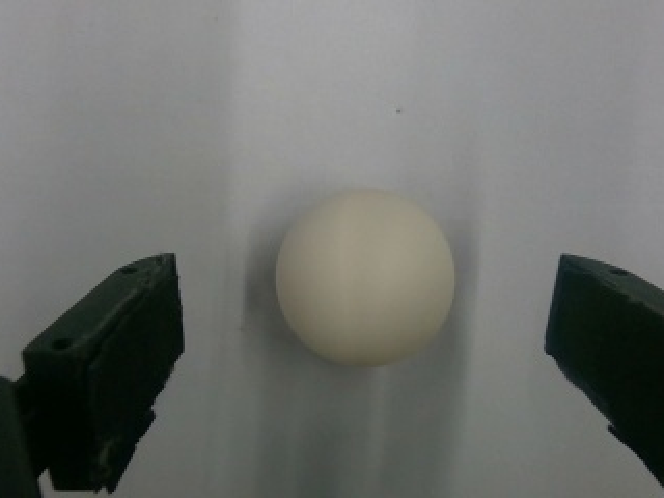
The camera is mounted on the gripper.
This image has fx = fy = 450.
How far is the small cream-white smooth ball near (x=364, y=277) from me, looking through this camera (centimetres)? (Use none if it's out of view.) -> Roughly 9 centimeters.
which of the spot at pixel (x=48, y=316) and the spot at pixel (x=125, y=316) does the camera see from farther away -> The spot at pixel (x=48, y=316).
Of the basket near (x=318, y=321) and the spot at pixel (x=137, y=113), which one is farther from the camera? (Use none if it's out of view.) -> none
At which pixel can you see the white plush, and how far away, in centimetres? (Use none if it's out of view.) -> none
